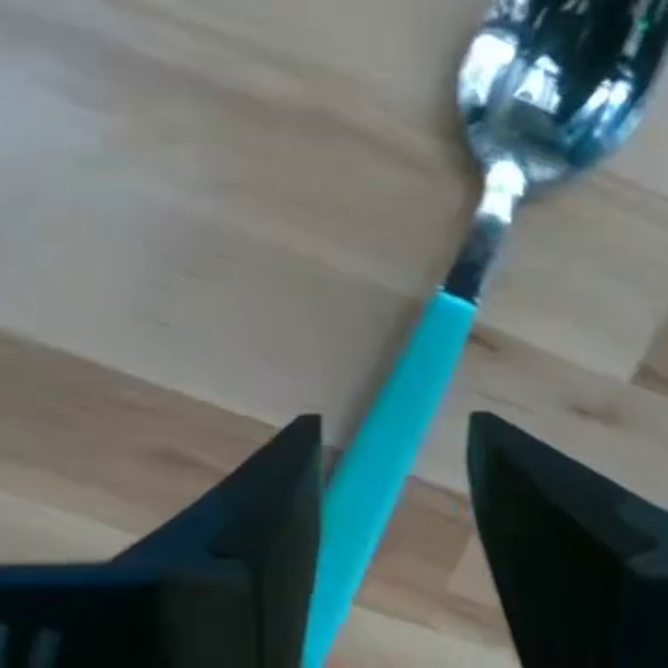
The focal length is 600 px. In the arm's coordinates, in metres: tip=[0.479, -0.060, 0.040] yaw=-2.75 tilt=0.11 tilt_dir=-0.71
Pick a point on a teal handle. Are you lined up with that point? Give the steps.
Teal handle: at (379, 472)
Where the gripper would land: (397, 378)
Error right in the picture ≈ -0.005 m
Error up in the picture ≈ -0.024 m
Picture right, in the arm's axes = (cos(yaw), sin(yaw)) = (cos(-2.75), sin(-2.75)) = (-0.924, -0.382)
Picture up, in the arm's axes = (-sin(yaw), cos(yaw)) = (0.382, -0.924)
Move = error right × picture right + error up × picture up = -0.005 × (-0.924, -0.382) + (-0.024) × (0.382, -0.924) = (-0.005, 0.024) m
New position = tip + move = (0.479, -0.060) + (-0.005, 0.024) = (0.474, -0.036) m
Length of the move = √((-0.005)² + 0.024²) = 0.025 m
Lined up (within 0.02 m)? 0.025 ≥ 0.02, so no
